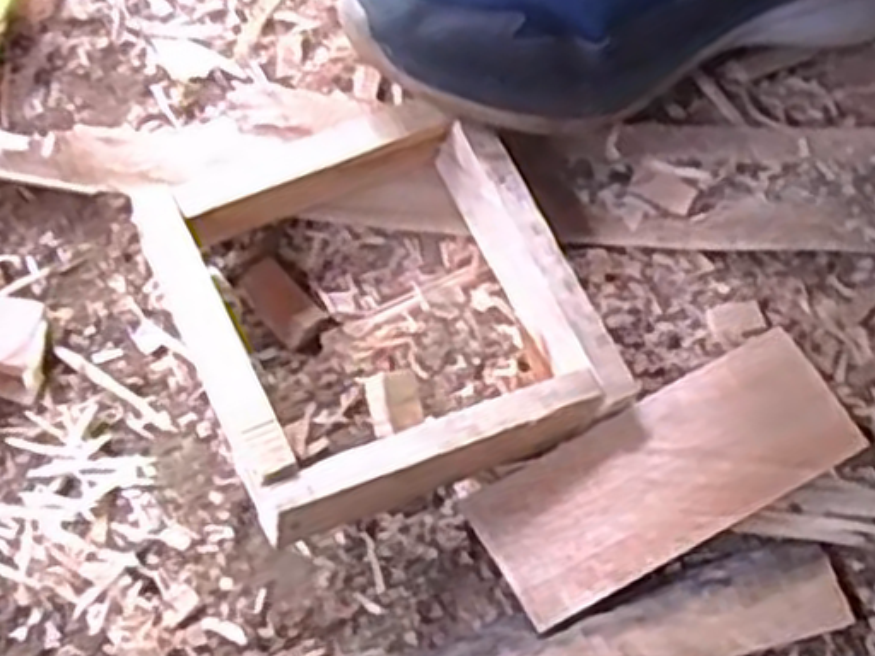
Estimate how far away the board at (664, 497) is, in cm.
46.4
